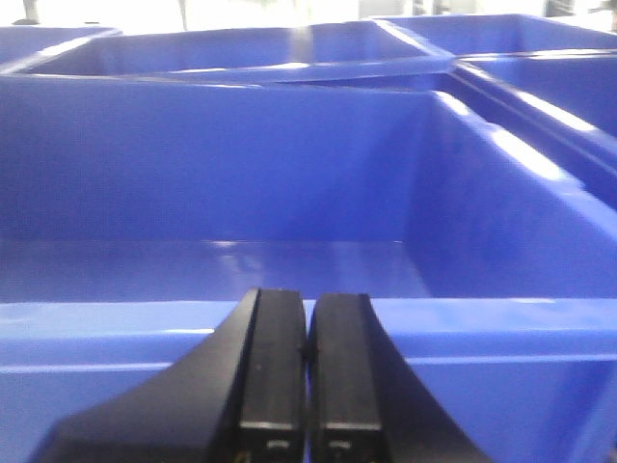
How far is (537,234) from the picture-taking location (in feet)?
0.877

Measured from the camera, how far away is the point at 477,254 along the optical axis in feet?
1.106

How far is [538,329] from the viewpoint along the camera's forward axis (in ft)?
0.520

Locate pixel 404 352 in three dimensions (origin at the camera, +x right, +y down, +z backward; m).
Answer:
(0.036, 0.047, -0.158)

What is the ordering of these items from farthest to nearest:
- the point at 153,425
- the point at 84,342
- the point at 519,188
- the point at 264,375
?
the point at 519,188
the point at 84,342
the point at 264,375
the point at 153,425

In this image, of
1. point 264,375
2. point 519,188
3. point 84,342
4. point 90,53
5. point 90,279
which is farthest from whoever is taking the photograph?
point 90,53

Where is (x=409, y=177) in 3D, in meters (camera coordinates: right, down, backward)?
(0.113, -0.033, -0.481)

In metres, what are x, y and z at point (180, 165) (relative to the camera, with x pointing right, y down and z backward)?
(-0.114, -0.044, -0.467)

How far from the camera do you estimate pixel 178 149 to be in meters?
0.460

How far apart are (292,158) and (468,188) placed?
17.8 centimetres

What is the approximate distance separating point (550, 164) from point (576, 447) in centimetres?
15.9

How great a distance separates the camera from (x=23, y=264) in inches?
18.20

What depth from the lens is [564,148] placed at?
0.338 metres

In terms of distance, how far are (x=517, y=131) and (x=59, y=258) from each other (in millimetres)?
437

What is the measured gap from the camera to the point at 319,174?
48.0cm

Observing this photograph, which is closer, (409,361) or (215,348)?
(215,348)

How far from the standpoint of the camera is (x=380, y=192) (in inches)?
19.28

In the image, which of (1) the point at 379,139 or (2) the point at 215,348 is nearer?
(2) the point at 215,348

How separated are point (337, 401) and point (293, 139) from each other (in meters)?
0.401

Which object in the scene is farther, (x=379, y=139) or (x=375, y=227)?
(x=375, y=227)

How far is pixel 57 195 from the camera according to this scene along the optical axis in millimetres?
474

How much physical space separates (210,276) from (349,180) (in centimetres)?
16.7

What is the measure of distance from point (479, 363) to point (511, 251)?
15.1cm
